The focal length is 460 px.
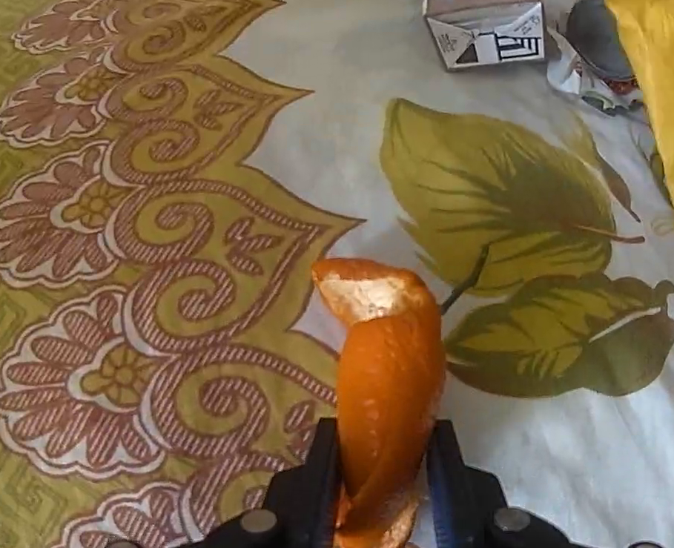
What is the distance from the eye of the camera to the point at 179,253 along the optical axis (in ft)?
0.449

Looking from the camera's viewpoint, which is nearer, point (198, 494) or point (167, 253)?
point (198, 494)

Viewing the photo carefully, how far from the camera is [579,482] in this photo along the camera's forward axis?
12.6 centimetres

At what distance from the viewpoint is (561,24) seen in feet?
0.728

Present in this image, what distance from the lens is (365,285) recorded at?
0.370 ft

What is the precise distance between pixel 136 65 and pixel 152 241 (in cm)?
8.5

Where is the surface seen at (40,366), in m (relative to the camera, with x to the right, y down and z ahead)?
(-0.092, 0.025, 0.117)

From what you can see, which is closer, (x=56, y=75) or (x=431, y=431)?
(x=431, y=431)

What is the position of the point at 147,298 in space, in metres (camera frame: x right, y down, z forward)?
(-0.058, 0.006, 0.130)

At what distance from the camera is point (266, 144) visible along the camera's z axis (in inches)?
6.15

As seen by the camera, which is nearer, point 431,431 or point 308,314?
point 431,431

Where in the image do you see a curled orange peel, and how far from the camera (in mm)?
[388,359], 99 mm

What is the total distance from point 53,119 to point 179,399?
4.88 inches

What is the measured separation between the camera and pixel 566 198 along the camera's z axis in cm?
16.9

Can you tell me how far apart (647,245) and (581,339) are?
6.7 cm

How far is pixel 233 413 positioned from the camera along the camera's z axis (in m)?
0.122

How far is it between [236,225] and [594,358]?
13.2 cm

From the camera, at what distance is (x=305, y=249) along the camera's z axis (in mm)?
144
